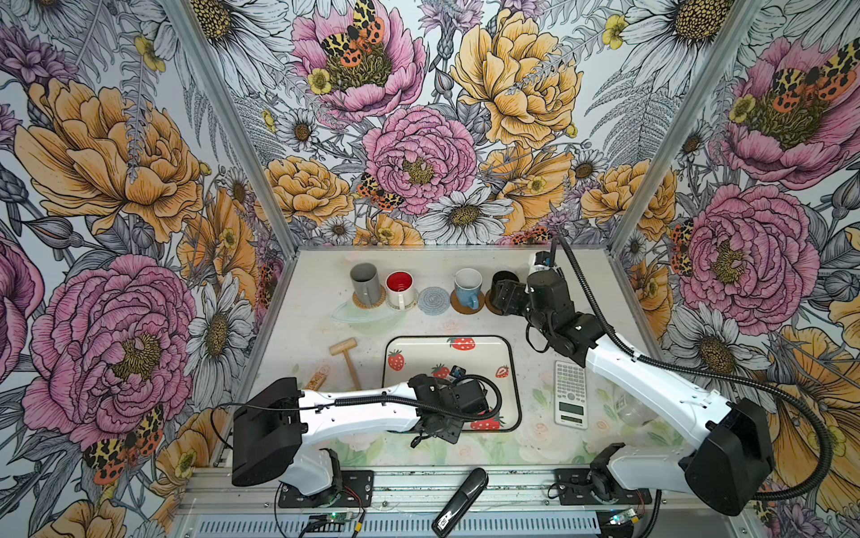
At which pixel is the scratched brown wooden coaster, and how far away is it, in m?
(488, 297), 1.089 m
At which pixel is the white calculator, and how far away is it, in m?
(571, 403), 0.865 m
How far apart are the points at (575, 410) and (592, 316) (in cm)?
38.6
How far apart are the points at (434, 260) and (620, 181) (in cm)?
65.9
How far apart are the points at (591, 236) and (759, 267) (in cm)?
57.7
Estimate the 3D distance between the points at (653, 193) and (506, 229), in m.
0.471
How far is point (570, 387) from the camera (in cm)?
88.9
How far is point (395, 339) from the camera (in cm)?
98.4
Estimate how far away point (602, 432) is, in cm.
83.7
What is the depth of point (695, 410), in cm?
43.7
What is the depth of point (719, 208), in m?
0.825
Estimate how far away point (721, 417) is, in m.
0.426
